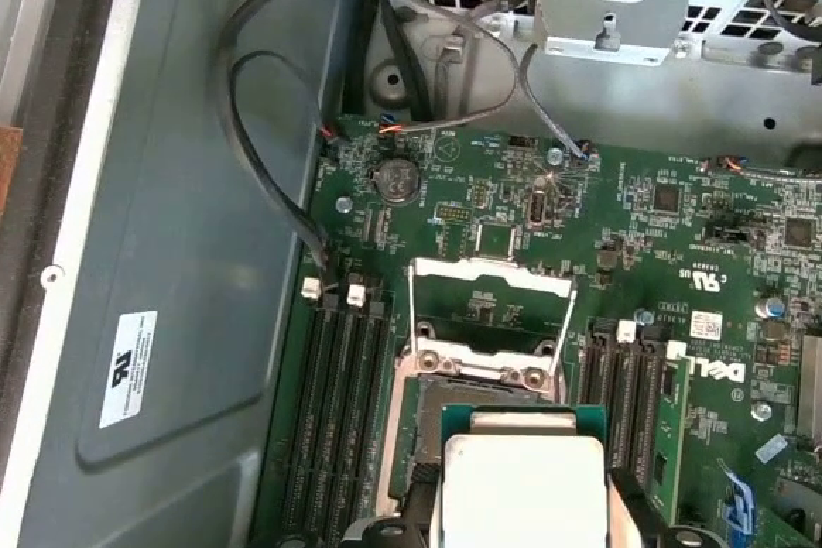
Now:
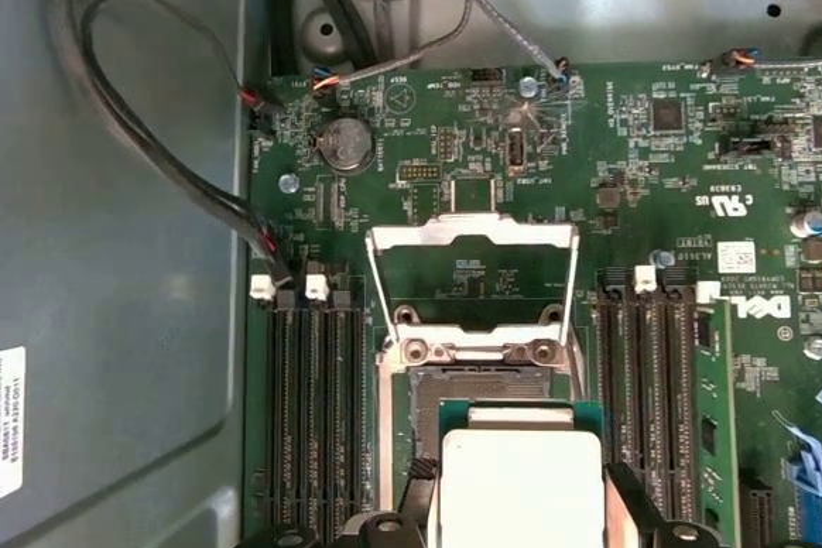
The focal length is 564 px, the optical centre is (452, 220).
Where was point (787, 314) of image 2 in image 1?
[741, 379]
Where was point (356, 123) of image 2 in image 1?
[408, 164]
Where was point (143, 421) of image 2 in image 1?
[211, 382]
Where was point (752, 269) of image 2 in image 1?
[717, 337]
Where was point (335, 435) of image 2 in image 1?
[350, 421]
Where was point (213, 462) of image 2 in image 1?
[249, 426]
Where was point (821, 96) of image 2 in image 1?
[796, 203]
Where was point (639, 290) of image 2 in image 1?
[620, 340]
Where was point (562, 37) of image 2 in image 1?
[589, 118]
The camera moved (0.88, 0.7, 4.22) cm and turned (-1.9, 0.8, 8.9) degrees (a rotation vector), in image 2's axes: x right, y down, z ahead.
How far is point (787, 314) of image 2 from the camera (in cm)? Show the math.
Same point in image 1: (741, 379)
Lens distortion: small
Corrected for the turn = (741, 379) rotated by (1.9, -0.8, -8.9) degrees = (748, 313)
Shift in x = 748 - 787 = -39 px
Pixels from centre = 748 - 452 = 296 px
Depth = (focal length * move right - pixels from centre * move ahead) / shift = (564 * 0.88 - 296 * 4.22) / (-39) = (496.32 - 1249.12) / (-39) = -752.8 / (-39) = 19.3 cm
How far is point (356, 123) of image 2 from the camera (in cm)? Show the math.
Same point in image 1: (408, 164)
Lens distortion: small
Corrected for the turn = (408, 164) rotated by (1.9, -0.8, -8.9) degrees = (390, 153)
Shift in x = 390 - 356 = 34 px
Pixels from centre = 390 - 452 = -62 px
Depth = (focal length * move right - pixels from centre * move ahead) / shift = (564 * 0.88 - (-62) * 4.22) / 34 = (496.32 - (-261.64)) / 34 = 757.96 / 34 = 22.3 cm
